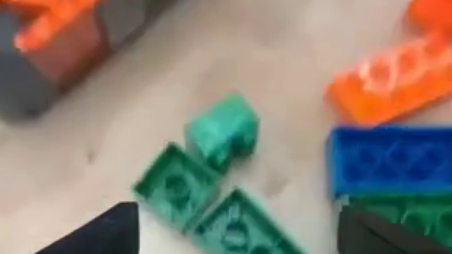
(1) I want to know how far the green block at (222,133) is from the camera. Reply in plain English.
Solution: The camera sees the green block at (222,133) at a depth of 23.0 cm.
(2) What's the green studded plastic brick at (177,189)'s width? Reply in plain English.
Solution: For the green studded plastic brick at (177,189), the width is 3.5 cm.
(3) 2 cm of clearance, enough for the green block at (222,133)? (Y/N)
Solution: N
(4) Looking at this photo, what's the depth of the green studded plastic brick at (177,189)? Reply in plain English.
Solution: The distance from the camera to the green studded plastic brick at (177,189) is 23.7 cm.
